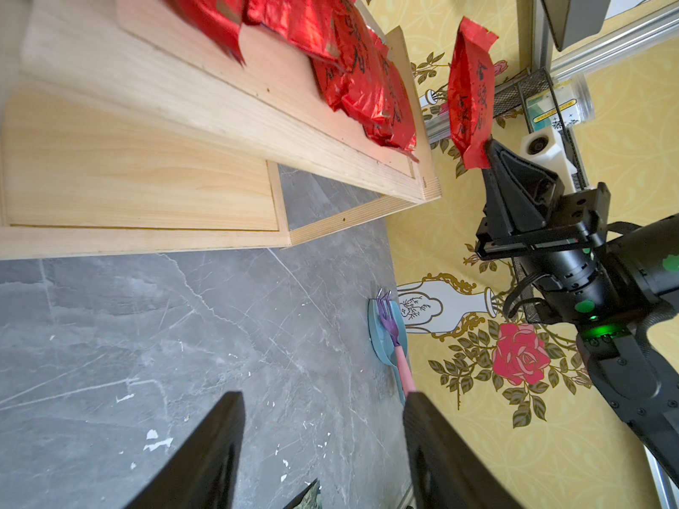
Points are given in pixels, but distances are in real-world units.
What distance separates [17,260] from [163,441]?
0.579 ft

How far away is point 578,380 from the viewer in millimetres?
619

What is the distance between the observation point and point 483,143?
0.246 metres

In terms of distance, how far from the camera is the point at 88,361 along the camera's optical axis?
0.209 meters

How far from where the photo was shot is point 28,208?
18.0 centimetres

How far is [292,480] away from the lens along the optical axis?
0.352m

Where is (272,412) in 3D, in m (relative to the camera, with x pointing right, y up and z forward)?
(-0.083, -0.181, 0.347)

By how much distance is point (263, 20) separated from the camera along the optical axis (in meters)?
0.105

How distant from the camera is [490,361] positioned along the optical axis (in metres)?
0.701

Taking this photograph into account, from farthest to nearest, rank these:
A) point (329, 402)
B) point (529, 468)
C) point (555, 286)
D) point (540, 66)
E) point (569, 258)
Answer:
point (529, 468) → point (540, 66) → point (329, 402) → point (555, 286) → point (569, 258)

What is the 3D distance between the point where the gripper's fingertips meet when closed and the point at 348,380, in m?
0.423

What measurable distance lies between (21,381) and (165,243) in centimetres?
12.8

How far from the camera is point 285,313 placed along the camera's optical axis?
1.310 feet

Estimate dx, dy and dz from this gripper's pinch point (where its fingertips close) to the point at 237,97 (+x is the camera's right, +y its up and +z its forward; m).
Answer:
(-0.031, 0.102, 0.005)

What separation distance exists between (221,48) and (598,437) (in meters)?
0.845

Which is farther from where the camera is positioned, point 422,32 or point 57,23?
point 422,32

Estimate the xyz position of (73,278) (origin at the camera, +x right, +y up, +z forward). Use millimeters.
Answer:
(-210, -18, 209)

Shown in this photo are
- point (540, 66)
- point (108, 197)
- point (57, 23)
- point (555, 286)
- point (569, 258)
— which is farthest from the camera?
point (540, 66)

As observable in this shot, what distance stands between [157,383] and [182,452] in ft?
0.753

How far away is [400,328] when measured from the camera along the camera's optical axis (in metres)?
0.667

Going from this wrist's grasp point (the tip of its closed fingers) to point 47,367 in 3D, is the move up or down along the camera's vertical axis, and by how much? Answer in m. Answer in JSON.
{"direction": "down", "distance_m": 0.028}

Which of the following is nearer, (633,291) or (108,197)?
(108,197)

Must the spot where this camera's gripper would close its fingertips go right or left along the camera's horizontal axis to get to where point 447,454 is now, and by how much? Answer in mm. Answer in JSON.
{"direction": "right", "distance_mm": 32}

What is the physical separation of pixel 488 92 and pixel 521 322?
0.587m

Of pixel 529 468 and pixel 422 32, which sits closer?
pixel 422 32

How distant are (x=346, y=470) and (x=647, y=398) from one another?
363 millimetres

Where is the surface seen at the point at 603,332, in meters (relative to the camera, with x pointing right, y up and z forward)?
(0.248, -0.069, 0.289)
